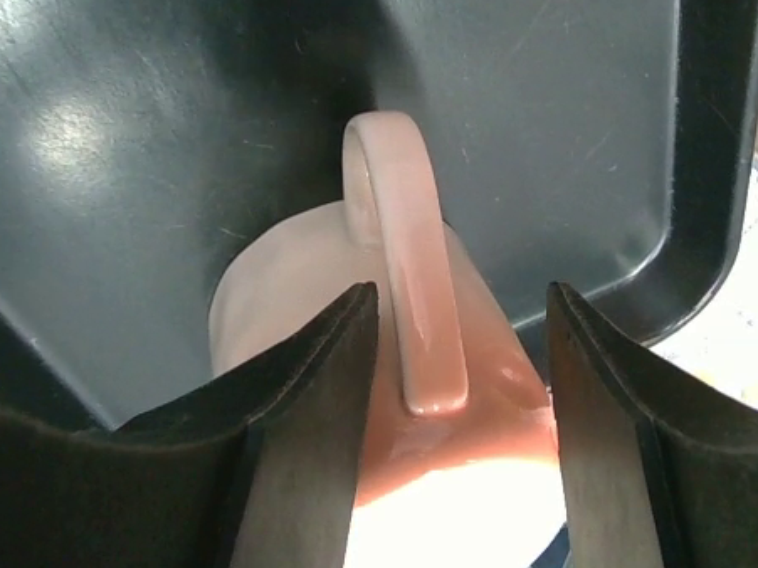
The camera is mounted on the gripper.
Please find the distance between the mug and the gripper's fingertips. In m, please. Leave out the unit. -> 0.047
